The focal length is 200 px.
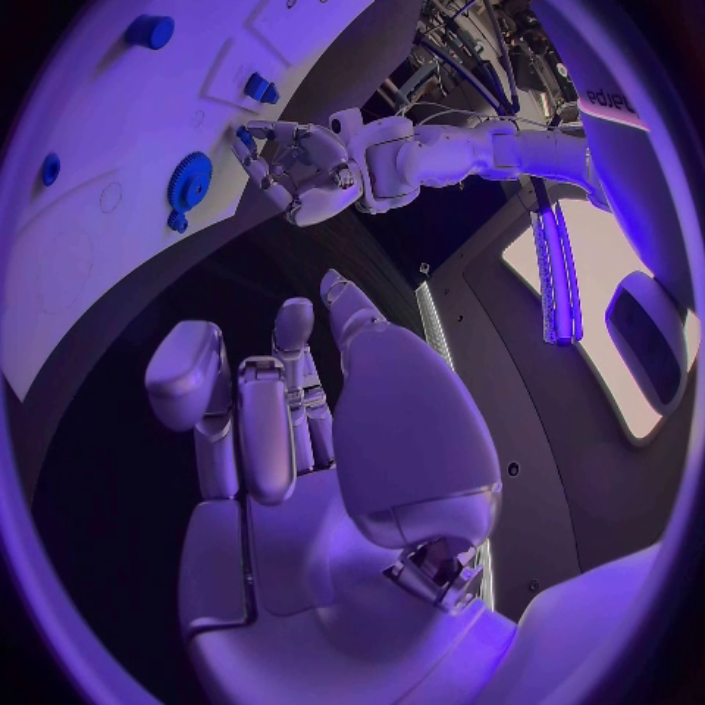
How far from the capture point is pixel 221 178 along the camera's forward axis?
9.65 inches

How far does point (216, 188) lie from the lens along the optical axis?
0.25 metres
